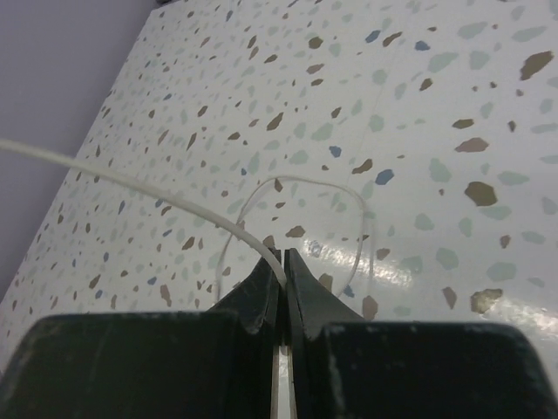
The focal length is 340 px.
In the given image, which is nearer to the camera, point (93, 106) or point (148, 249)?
point (148, 249)

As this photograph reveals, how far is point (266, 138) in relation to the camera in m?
0.37

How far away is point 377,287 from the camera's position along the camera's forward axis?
24.8 cm

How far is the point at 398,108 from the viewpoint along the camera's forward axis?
0.29m

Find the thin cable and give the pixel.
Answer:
(174, 202)

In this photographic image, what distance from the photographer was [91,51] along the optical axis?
0.67 meters

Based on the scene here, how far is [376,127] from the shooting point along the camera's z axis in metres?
0.30

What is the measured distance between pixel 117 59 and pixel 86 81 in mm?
80

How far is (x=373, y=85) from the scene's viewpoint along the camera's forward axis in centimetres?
31.4

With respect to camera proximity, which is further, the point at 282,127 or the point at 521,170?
the point at 282,127

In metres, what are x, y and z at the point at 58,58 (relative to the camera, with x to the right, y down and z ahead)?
(-0.425, -0.293, 0.634)

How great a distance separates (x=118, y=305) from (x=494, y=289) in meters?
0.40

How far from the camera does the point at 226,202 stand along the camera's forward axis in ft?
1.21

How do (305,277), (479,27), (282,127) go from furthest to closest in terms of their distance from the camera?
(282,127), (479,27), (305,277)

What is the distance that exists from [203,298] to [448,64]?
304mm

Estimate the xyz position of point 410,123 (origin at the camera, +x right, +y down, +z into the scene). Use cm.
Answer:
(10.2, -7.5, 27.9)

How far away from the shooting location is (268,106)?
1.271 ft

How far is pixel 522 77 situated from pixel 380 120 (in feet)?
0.34
